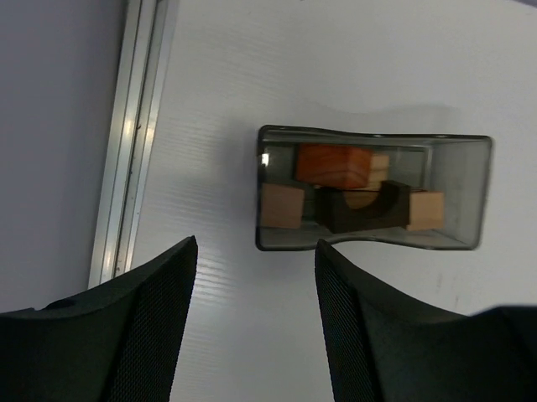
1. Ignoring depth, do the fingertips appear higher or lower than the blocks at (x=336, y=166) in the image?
lower
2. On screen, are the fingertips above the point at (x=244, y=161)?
no
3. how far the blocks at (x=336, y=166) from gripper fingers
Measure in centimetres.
10.5 centimetres
